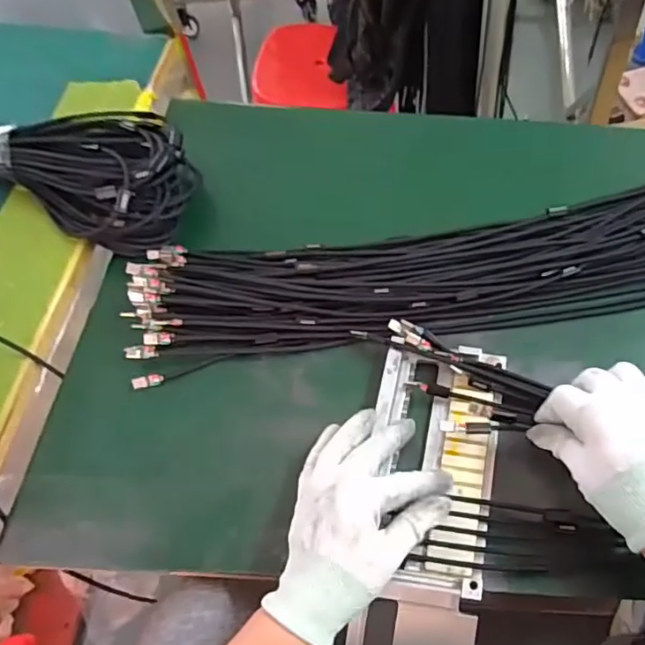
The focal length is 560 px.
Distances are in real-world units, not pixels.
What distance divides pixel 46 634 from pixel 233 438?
1.500ft

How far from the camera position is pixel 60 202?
595mm

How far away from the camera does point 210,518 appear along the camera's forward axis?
0.434 meters

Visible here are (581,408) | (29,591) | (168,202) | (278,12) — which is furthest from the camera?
(278,12)

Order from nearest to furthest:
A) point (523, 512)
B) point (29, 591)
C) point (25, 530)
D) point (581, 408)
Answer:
point (581, 408) < point (523, 512) < point (25, 530) < point (29, 591)

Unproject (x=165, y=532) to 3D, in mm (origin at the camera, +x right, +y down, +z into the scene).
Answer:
(-112, 160, 430)

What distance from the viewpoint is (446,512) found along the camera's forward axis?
1.211 feet

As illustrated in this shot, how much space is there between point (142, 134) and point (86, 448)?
296 mm

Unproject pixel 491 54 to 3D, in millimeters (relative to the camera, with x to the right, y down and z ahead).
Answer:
(265, -395, 883)

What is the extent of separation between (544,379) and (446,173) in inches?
13.06

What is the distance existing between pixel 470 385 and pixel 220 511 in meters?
0.220

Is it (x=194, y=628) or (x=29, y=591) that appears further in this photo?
(x=29, y=591)

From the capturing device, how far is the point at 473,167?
0.671 metres

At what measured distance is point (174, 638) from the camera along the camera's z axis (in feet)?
1.238

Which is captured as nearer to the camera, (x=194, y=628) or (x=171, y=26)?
(x=194, y=628)

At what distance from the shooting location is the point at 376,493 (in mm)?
362

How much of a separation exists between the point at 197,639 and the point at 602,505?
0.943ft

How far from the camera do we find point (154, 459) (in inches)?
18.54

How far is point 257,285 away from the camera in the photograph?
1.720 ft

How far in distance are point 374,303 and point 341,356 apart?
55 mm

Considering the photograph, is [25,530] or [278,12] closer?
[25,530]

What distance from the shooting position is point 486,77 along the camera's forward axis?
0.909 meters

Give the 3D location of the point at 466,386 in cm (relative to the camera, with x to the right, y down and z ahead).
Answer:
(12.1, 5.5, 44.5)
